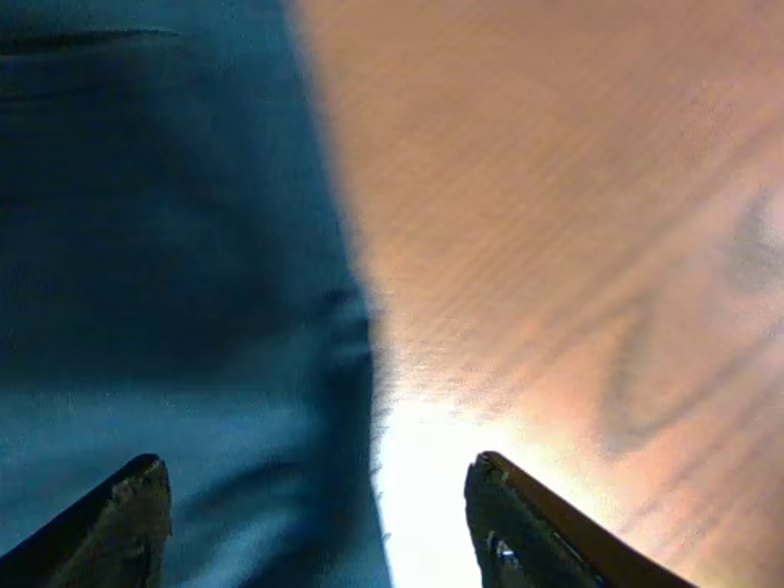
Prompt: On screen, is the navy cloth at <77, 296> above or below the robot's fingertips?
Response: above

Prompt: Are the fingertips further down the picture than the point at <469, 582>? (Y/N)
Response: N

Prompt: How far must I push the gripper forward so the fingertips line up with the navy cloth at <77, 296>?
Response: 71 mm

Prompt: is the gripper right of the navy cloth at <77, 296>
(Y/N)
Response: Y

